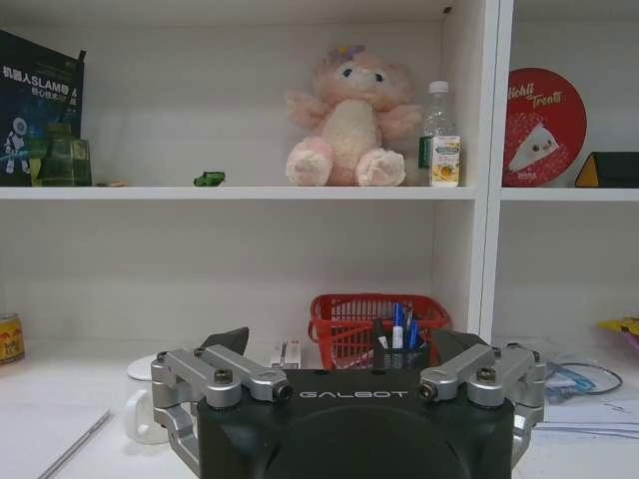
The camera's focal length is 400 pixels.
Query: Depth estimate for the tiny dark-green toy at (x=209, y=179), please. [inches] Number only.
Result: 28.7
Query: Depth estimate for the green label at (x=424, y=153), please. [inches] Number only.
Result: 27.1
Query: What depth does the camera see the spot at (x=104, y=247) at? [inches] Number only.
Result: 34.4
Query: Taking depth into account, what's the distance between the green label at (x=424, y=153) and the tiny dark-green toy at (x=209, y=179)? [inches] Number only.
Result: 15.5
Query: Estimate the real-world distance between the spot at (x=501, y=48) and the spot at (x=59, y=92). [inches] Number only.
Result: 31.8
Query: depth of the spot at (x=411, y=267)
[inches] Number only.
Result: 33.7
